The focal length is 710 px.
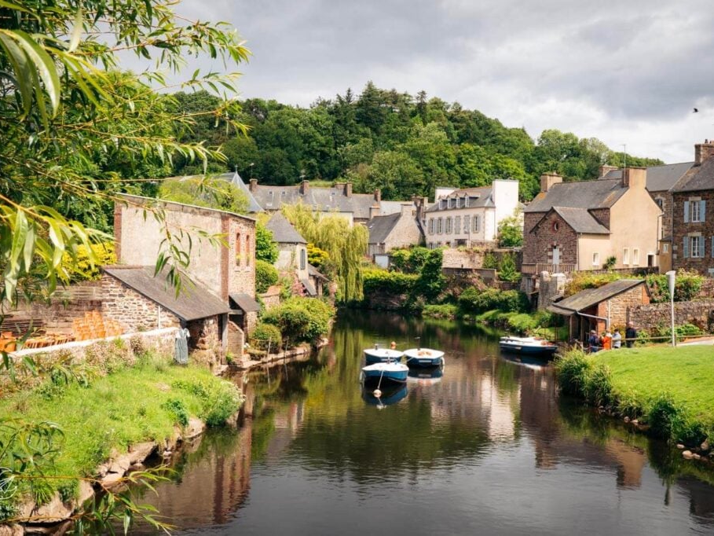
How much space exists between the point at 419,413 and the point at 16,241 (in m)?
19.2

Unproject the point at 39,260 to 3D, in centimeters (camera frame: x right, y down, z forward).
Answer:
(-348, -8, 781)

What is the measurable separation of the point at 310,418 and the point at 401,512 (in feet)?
24.7

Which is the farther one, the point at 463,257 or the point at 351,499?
the point at 463,257

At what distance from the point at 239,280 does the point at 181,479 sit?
50.9 ft

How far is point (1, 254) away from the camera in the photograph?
637cm

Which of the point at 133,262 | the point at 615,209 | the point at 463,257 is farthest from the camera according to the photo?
the point at 463,257

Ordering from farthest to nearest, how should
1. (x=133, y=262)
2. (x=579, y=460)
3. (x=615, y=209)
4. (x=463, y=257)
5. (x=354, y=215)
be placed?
(x=354, y=215) > (x=463, y=257) > (x=615, y=209) > (x=133, y=262) > (x=579, y=460)

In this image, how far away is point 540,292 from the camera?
146 feet

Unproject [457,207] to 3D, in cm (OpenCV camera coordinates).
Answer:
(954, -577, 6728)

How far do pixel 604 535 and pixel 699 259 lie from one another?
106ft

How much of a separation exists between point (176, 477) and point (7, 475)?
942 cm

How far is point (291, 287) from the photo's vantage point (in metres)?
38.1

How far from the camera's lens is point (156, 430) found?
15.7 m

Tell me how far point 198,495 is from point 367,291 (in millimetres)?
45575

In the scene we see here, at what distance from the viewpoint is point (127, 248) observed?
2541 centimetres

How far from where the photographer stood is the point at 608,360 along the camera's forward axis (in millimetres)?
24077

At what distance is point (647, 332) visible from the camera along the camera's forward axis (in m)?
29.6

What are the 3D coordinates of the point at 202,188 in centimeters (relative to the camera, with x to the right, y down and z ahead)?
(-159, -82, 732)

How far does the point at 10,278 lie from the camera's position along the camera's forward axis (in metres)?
3.42

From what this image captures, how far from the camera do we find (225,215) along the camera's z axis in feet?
92.8

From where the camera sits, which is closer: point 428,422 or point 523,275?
point 428,422

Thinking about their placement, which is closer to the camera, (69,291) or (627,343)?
(69,291)
